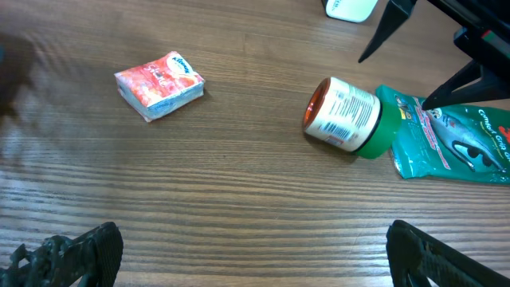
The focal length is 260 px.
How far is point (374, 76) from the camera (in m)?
0.40
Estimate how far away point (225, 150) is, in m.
0.27
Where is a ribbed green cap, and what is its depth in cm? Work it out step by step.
Pixel: (378, 144)
Edges: (369, 158), (395, 104)
Apparent size = √((395 - 369)² + (158 - 104)²) = 60 px
True size ≈ 6.2 cm
Distance from the camera = focal length × true size / apparent size = 260 × 6.2 / 60 = 26.9 cm
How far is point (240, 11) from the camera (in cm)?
39.9
